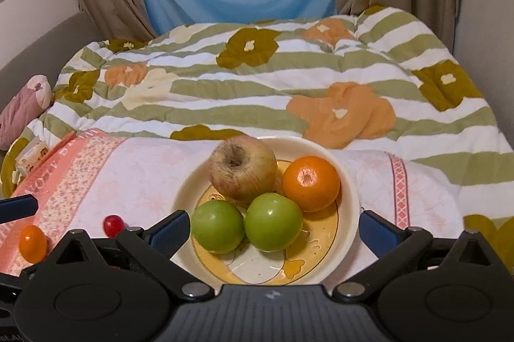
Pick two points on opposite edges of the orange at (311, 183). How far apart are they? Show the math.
Real span: about 5.7 cm
Edge pixels: (289, 164), (333, 201)
Apparent span = sqrt((333 - 289)^2 + (201 - 164)^2) = 57 px
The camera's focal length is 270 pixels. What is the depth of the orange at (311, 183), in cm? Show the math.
Depth = focal length * real span / apparent span = 270 * 5.7 / 57 = 27.0 cm
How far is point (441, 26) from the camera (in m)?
1.007
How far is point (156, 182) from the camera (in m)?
0.348
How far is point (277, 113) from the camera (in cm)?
68.0
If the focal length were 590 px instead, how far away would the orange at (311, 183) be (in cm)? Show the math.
Depth = focal length * real span / apparent span = 590 * 5.7 / 57 = 59.0 cm
